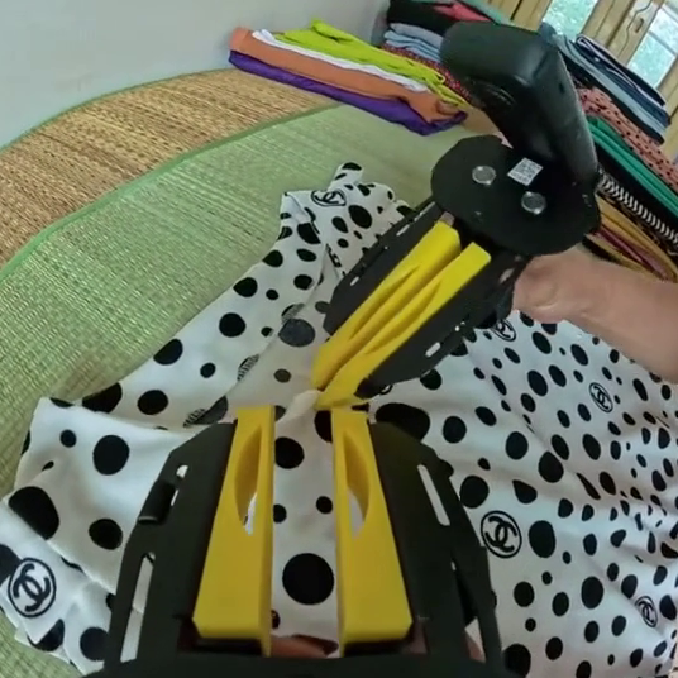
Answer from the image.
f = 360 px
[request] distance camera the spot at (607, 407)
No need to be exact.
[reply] 35 cm
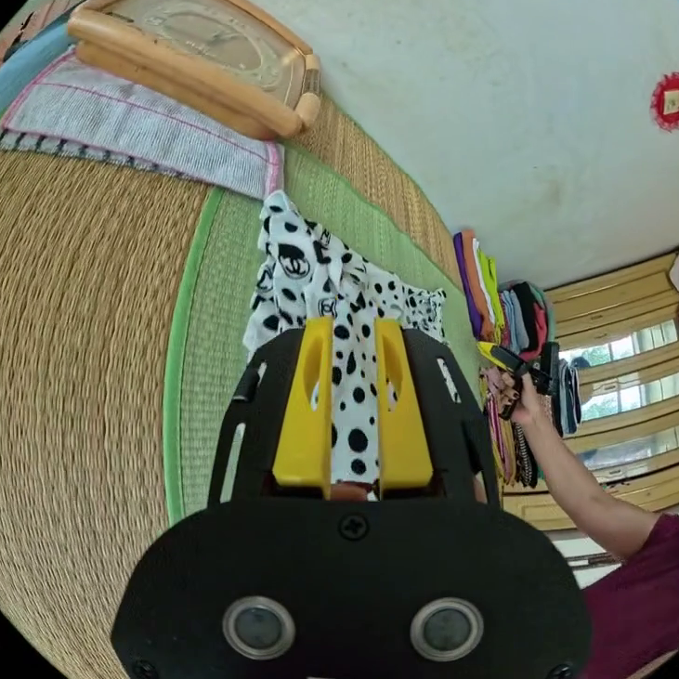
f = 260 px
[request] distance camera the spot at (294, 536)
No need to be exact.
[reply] 5 cm
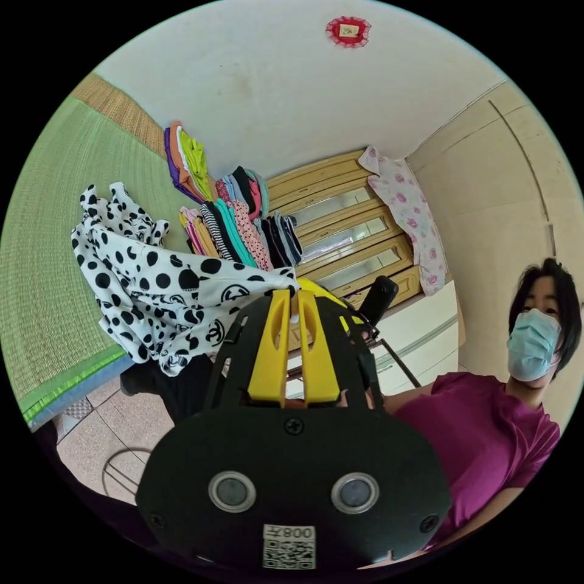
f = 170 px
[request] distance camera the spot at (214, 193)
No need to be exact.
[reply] 100 cm
